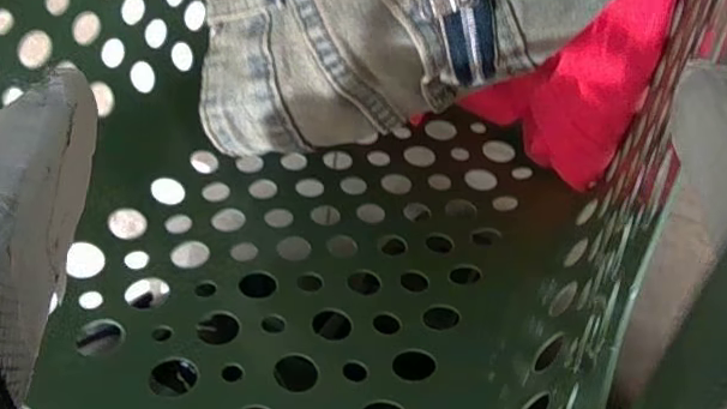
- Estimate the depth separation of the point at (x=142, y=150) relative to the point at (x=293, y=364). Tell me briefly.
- About 2.9 inches.
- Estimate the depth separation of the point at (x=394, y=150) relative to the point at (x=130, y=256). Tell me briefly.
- About 3.0 inches.
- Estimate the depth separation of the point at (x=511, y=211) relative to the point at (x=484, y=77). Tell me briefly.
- About 3.4 inches.
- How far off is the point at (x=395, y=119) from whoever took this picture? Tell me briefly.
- About 14.4 inches.
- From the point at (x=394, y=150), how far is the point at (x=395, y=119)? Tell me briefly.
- It comes to 3.3 inches.
